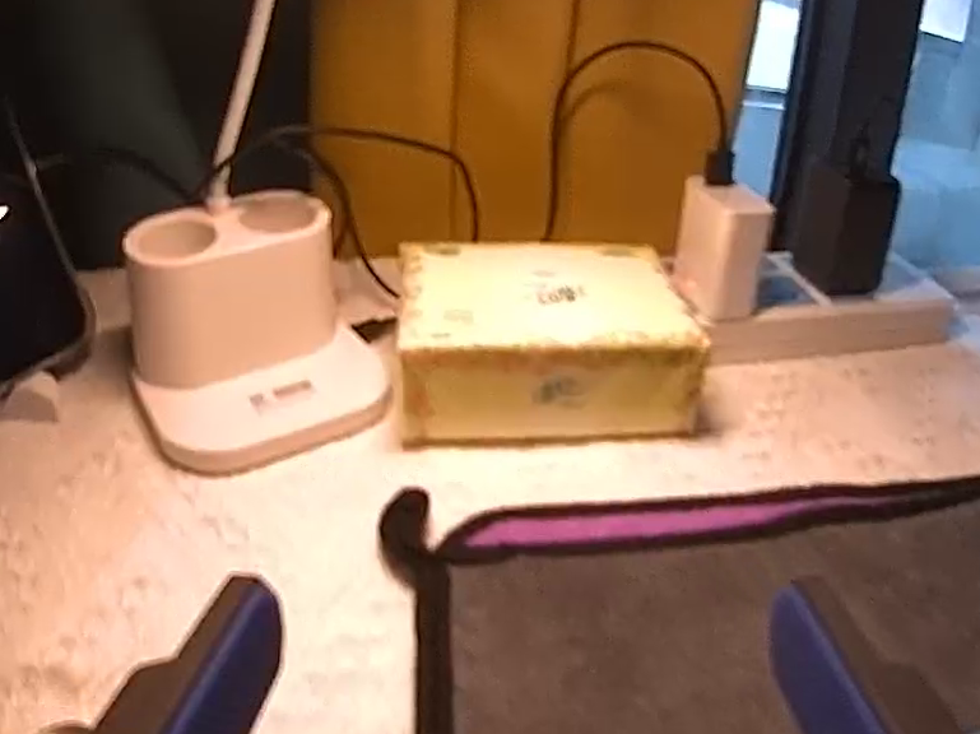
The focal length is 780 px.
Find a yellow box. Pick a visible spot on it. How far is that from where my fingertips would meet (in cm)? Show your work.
Where the fingertips would meet: pixel (518, 593), depth ≈ 13.1 cm
Yellow box: pixel (544, 356), depth ≈ 29.1 cm
Forward = object depth − fingertip depth = 29.1 − 13.1 = 16.0 cm
Right of the fingertips ≈ 1.0 cm
Down from the fingertips ≈ -4.7 cm
Straight-line distance = √(forward² + right² + down²) = √(16.0² + 1.0² + (-4.7)²) = 16.7 cm
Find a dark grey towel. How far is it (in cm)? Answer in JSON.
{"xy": [729, 687], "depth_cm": 21.1}
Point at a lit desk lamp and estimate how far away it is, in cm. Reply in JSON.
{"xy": [258, 356], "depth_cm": 31.9}
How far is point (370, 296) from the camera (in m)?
0.390
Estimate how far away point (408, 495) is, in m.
0.271
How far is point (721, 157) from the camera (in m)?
0.349
